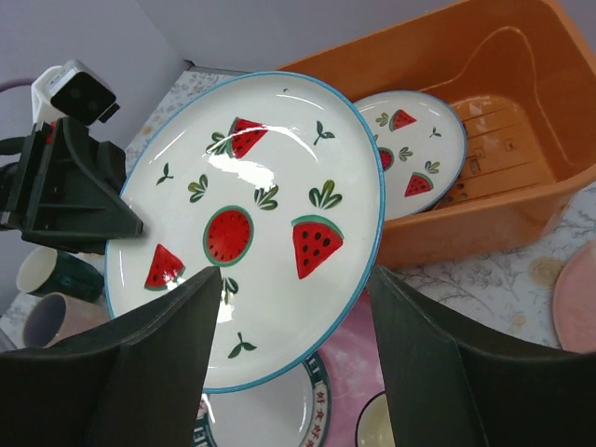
[request] Tell me by how much the surface at (226, 119) is farther from the camera than the surface at (467, 337). Reply in plain English.
[reply] 183 millimetres behind.
[request] For this image, is the camera closer to the surface at (569, 315) or not, when compared with the surface at (466, 376)? Yes or no?
[reply] No.
[request] Of the two, the surface at (379, 108) and the surface at (442, 287), which one is farther back? Reply in plain English.
[reply] The surface at (379, 108) sits farther back.
[request] From the camera, how far is the surface at (572, 91)? Reply in plain English.
[reply] I'd say 359 millimetres.
